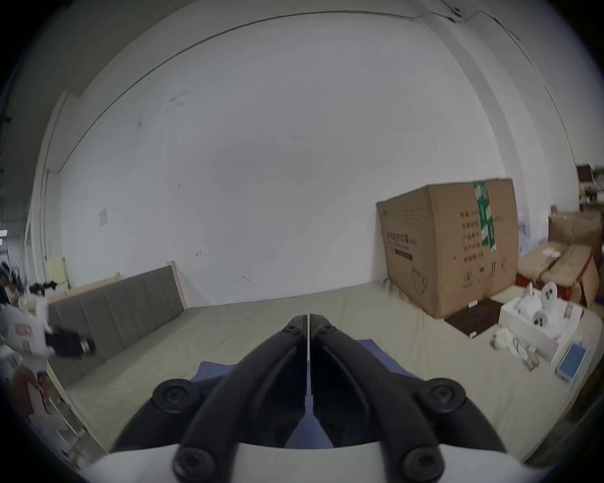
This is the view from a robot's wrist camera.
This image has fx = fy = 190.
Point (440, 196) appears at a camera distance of 516 millimeters.
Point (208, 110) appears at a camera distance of 1153 millimeters.
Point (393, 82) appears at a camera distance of 1003 millimeters.
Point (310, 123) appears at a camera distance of 1109 millimeters.
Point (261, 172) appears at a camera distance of 1165 millimeters.
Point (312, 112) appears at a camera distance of 1098 millimeters.
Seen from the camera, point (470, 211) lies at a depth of 502 millimeters.
